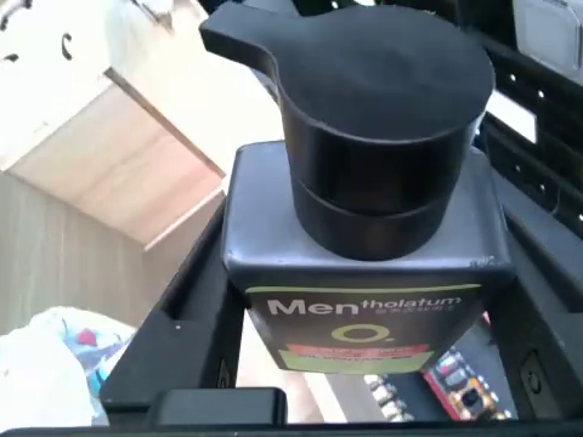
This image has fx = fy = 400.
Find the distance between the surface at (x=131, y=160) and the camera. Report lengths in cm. 76.2
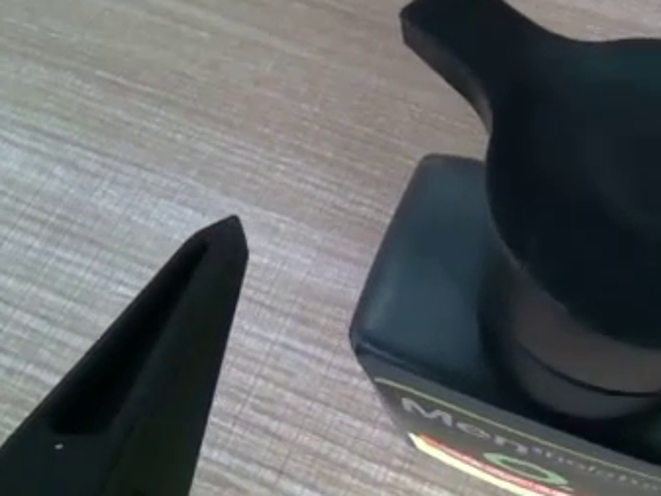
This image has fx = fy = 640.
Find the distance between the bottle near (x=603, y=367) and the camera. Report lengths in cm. 5.6
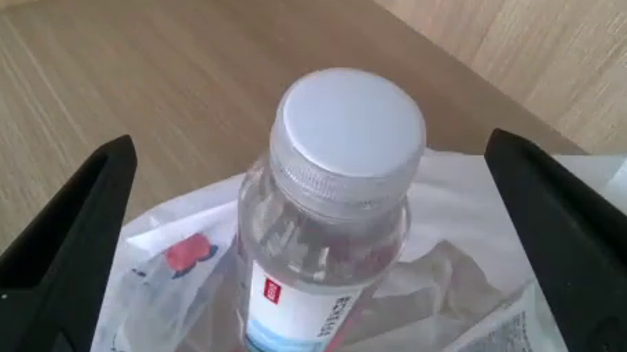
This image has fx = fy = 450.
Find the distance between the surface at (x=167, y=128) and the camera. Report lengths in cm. 32.1
